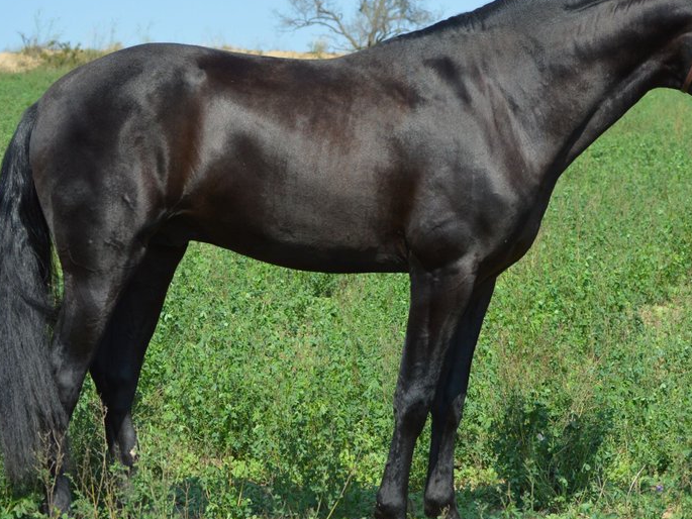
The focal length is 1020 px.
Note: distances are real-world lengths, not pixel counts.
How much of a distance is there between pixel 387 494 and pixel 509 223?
1.46 m

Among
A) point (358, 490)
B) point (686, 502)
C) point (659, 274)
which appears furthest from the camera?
point (659, 274)

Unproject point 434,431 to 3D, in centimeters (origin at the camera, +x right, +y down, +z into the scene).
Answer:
(47, 91, 544)

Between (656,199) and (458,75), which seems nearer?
(458,75)

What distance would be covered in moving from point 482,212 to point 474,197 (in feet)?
0.27

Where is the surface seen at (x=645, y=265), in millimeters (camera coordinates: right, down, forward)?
(2790, 53, 9381)

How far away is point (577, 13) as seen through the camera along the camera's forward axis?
16.7 feet

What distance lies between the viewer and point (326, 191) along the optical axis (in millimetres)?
4976

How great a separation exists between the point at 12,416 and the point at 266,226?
4.94 ft

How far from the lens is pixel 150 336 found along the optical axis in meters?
5.65

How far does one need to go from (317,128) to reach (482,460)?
2497mm

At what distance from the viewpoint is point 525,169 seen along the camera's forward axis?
495 cm

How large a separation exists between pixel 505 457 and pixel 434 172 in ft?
6.84

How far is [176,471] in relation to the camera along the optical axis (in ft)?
19.3

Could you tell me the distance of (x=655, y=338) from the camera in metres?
7.58

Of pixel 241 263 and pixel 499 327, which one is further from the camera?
pixel 241 263

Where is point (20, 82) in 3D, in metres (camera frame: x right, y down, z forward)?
(-11.93, -6.54, 38.34)

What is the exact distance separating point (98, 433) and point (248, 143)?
83.9 inches

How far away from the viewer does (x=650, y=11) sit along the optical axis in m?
4.98

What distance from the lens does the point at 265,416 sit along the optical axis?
638cm

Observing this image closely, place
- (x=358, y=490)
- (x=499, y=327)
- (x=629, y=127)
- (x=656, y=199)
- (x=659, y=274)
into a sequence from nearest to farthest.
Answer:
(x=358, y=490) → (x=499, y=327) → (x=659, y=274) → (x=656, y=199) → (x=629, y=127)

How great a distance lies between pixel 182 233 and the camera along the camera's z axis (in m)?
5.32

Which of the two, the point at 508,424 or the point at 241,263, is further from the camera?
the point at 241,263
